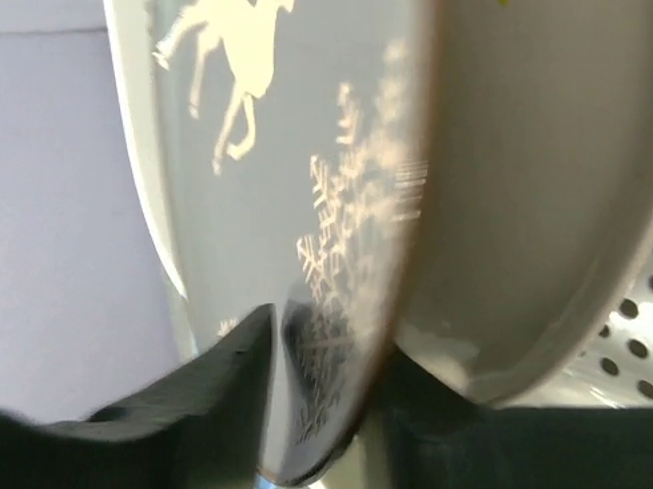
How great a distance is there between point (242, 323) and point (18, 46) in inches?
28.99

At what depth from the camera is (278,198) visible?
0.497 ft

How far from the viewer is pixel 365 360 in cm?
10.2

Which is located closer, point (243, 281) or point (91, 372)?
point (243, 281)

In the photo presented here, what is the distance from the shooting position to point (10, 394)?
2.371 feet

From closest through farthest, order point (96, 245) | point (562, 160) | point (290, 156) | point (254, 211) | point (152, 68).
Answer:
point (562, 160)
point (290, 156)
point (254, 211)
point (152, 68)
point (96, 245)

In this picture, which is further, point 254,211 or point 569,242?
point 254,211

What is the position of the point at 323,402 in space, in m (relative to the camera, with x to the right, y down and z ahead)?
(-0.001, 0.036, 0.119)

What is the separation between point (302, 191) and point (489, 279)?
52 mm

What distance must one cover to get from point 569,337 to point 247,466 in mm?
69

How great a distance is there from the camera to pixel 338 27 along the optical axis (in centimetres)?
12.1

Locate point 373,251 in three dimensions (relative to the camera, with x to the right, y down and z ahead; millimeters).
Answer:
(10, 2, 108)

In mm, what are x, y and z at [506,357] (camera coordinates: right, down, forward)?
(41, 26, 117)

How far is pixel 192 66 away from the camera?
21.0 cm

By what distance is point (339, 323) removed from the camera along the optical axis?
117 mm

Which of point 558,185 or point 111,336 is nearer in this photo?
point 558,185

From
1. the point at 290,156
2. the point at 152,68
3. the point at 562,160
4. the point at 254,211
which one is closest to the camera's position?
the point at 562,160

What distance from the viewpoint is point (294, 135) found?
0.142 meters

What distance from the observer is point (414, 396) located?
0.272 ft

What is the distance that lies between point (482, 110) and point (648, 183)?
3.4cm

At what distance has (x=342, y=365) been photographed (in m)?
0.113

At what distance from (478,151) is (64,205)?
0.738 m

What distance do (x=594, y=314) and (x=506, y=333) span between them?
2.1 cm
